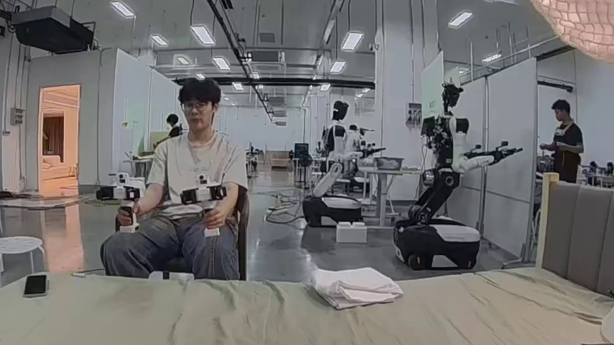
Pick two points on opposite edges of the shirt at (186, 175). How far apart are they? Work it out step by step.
Real size ≈ 43.8 cm
Edge pixels: (147, 180), (245, 168)
Size in the image = √((245 − 147)² + (180 − 168)²) = 99 px
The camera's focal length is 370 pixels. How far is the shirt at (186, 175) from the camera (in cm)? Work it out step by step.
Distance from the camera = focal length × real size / size in the image = 370 × 43.8 / 99 = 163.7 cm
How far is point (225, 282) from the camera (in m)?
1.19
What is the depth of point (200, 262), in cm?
134.3
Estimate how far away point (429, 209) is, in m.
2.96
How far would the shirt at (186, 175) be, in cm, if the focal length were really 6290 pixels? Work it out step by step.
Distance from the camera = focal length × real size / size in the image = 6290 × 43.8 / 99 = 2782.8 cm
